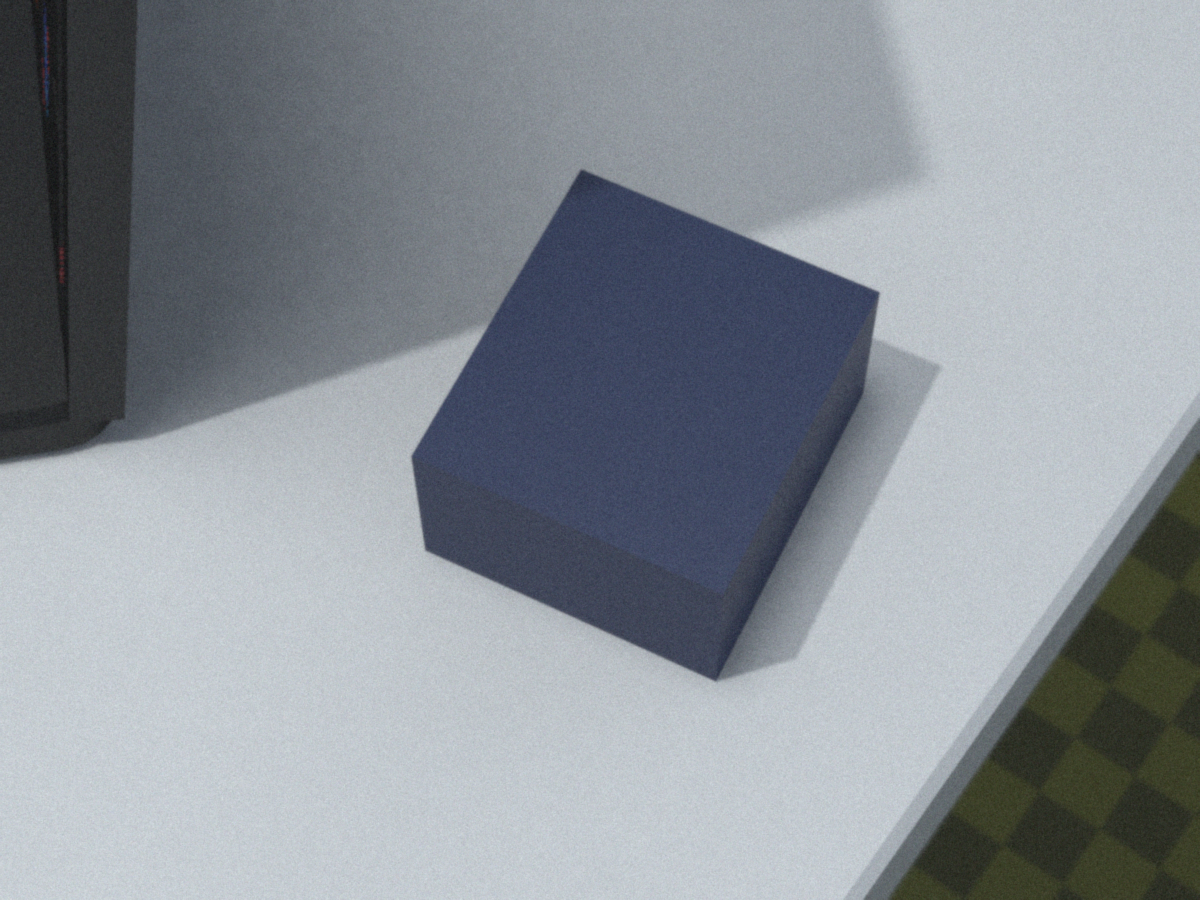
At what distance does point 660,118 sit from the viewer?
42.8 centimetres

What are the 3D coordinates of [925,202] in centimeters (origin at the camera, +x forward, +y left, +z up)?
(42.1, -5.1, 3.9)

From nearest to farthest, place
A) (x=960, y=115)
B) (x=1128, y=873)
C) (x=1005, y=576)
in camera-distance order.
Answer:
(x=1005, y=576)
(x=960, y=115)
(x=1128, y=873)

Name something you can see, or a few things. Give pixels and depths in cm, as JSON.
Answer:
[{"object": "block", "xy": [645, 422], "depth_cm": 36.9}]

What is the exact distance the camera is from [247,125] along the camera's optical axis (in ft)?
1.404

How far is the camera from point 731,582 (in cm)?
35.9

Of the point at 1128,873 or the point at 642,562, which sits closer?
the point at 642,562

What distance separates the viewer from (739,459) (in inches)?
14.42

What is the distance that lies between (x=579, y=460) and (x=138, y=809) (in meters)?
0.079

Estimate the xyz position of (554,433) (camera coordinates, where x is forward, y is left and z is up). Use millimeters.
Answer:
(368, 6, 2)

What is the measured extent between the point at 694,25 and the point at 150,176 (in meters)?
0.091

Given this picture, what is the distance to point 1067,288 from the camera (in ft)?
1.356

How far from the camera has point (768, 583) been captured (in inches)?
15.38

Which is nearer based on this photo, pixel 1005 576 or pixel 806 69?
pixel 1005 576

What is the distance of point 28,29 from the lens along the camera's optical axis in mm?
422

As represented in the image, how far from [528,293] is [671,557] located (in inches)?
1.79

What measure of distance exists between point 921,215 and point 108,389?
0.420 feet

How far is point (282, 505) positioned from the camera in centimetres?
39.7
